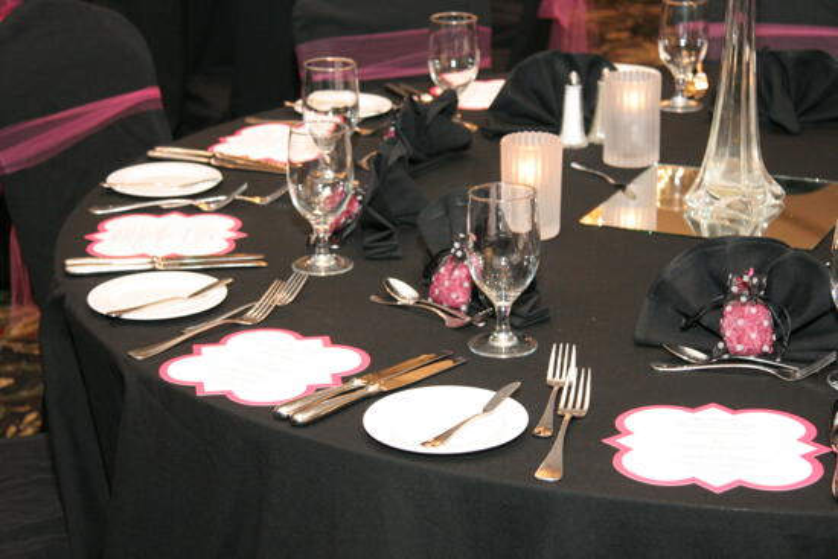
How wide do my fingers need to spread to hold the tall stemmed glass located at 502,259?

0.07 m

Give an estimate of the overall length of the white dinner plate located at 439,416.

0.16 m

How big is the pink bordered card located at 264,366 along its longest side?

0.22 m

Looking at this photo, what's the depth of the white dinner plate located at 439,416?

1.83 m

